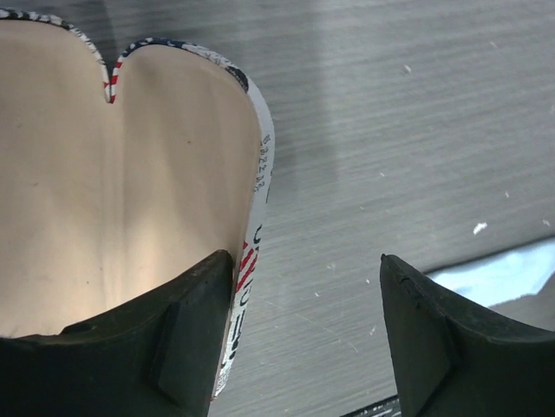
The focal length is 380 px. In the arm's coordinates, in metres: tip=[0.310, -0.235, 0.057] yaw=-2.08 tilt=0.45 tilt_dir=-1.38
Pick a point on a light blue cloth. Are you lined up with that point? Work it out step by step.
Light blue cloth: at (509, 275)
Going straight down, the gripper lands at: (276, 204)
Offset right in the image ≈ 0.181 m
Offset up in the image ≈ -0.105 m
Image right, in the arm's axes = (cos(yaw), sin(yaw)) = (cos(-2.08), sin(-2.08)) = (-0.487, -0.873)
Image up, in the arm's axes = (-sin(yaw), cos(yaw)) = (0.873, -0.487)
Move = offset right · image right + offset up · image up = 0.181 · (-0.487, -0.873) + (-0.105) · (0.873, -0.487) = (-0.180, -0.107) m
New position = tip + move = (0.310, -0.235) + (-0.180, -0.107) = (0.130, -0.342) m
Length of the move = √((-0.180)² + (-0.107)²) = 0.209 m
Lined up (within 0.02 m)? 0.209 ≥ 0.02, so no
